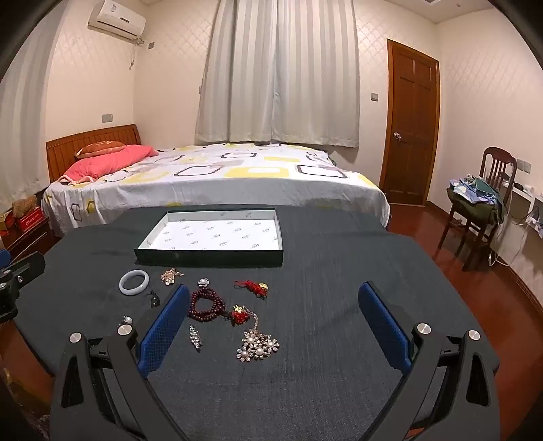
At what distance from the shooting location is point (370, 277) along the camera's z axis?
37.2 cm

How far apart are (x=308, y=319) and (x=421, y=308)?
21.6cm

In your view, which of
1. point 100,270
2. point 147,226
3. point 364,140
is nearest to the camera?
point 100,270

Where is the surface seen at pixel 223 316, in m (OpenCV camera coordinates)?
(-0.078, 0.137, 0.293)

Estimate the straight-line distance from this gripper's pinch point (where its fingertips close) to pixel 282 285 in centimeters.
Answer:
24.0

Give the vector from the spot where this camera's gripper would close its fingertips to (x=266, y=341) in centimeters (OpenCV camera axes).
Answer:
(-1.2, 11.8, 12.5)

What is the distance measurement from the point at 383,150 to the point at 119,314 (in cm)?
249.9

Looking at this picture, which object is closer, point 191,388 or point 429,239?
point 191,388

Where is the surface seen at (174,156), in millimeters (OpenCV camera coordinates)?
(-785, -555, 1429)

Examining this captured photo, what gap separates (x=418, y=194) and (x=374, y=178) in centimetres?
72.9

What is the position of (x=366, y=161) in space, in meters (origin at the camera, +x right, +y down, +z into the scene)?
(1.013, -0.734, 2.059)

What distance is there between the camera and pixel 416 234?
160.1 cm

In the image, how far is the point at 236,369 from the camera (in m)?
0.21

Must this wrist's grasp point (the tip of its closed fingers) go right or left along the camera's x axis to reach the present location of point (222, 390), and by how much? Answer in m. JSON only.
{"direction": "left", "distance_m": 0.063}

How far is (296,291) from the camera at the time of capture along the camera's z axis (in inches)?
13.67

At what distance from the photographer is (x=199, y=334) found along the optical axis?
0.26m

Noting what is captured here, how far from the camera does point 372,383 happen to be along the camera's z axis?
7.30 inches

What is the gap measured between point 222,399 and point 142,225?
0.55 m

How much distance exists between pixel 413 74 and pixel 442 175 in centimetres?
128.4

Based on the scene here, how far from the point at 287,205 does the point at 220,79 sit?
1770 millimetres

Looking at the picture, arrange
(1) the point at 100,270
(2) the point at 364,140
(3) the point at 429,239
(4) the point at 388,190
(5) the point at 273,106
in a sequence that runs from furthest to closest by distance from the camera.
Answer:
(4) the point at 388,190
(2) the point at 364,140
(5) the point at 273,106
(3) the point at 429,239
(1) the point at 100,270

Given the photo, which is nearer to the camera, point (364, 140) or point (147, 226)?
point (147, 226)

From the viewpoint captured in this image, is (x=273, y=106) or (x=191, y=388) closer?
(x=191, y=388)

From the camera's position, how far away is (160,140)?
6.476 feet

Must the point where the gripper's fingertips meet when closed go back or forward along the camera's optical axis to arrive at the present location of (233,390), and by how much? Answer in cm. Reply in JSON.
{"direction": "forward", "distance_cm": 5.8}

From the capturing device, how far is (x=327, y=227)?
22.63 inches

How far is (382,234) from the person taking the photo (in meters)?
0.52
